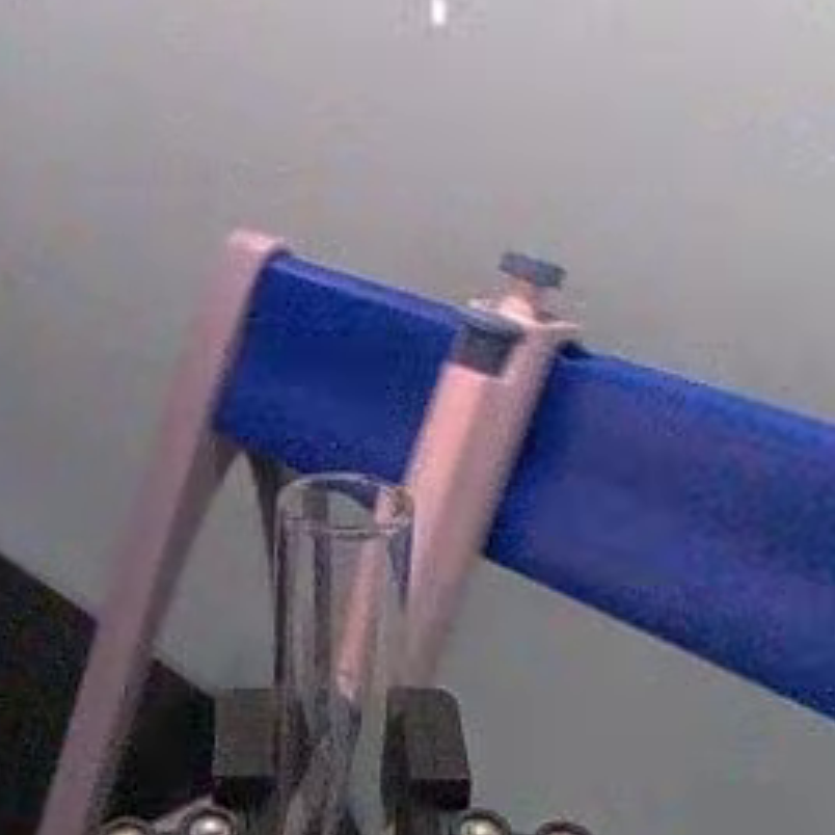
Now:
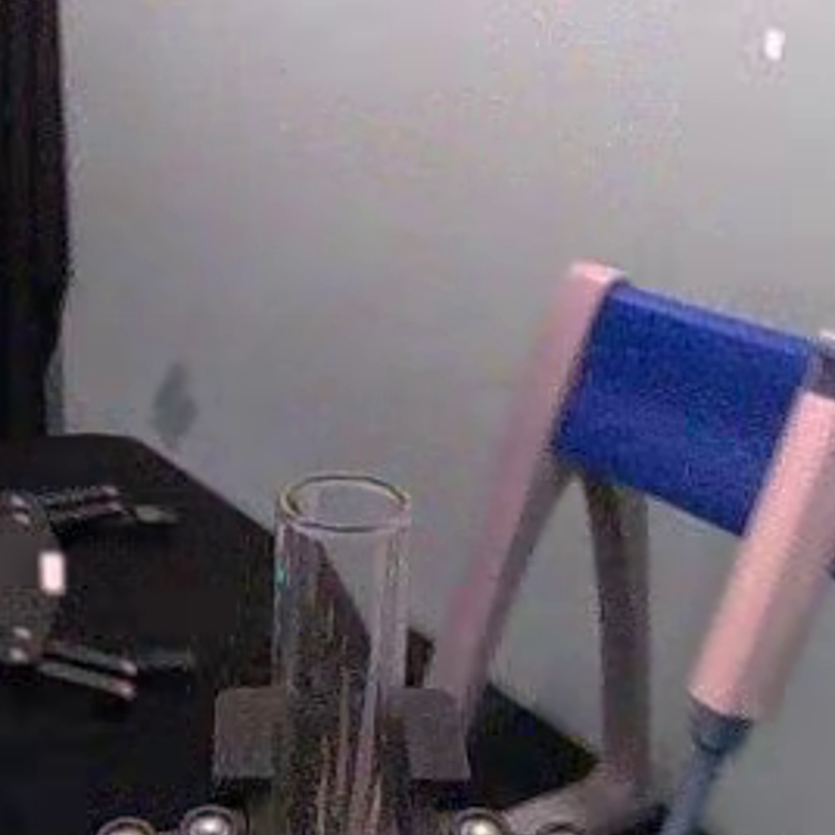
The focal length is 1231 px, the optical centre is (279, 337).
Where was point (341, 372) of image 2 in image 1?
[19, 354]
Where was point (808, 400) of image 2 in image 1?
[454, 372]
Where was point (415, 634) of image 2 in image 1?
[100, 629]
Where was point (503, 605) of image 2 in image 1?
[160, 599]
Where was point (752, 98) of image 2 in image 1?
[419, 63]
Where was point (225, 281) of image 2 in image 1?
out of view
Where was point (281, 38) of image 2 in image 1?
out of view
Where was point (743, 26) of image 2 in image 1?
out of view
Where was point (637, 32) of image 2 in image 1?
out of view
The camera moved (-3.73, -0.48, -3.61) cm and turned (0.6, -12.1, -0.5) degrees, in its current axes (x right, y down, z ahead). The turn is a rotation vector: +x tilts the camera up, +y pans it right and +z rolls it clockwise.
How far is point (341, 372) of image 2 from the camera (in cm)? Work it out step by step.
Match in image 1: (19, 354)
Lens distortion: small
Without the rotation = (19, 354) rotated by (-0.6, 12.1, 0.5) degrees = (283, 365)
Disparity in x = 283 − 341 = -58 px
Pixels from centre = 283 − 279 = 4 px
Depth = (focal length × move right − pixels from centre × move ahead) ÷ disparity = (1231 × (-3.73) − 4 × (-3.61)) ÷ (-58) = (-4591.63 − (-14.44)) ÷ (-58) = -4577.19 ÷ (-58) = 78.9 cm
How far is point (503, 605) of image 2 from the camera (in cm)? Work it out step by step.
Match in image 1: (160, 599)
Lens distortion: small
Without the rotation = (160, 599) rotated by (-0.6, 12.1, 0.5) degrees = (419, 613)
Disparity in x = 419 − 503 = -84 px
Pixels from centre = 419 − 279 = 140 px
Depth = (focal length × move right − pixels from centre × move ahead) ÷ disparity = (1231 × (-3.73) − 140 × (-3.61)) ÷ (-84) = (-4591.63 − (-505.4)) ÷ (-84) = -4086.23 ÷ (-84) = 48.6 cm
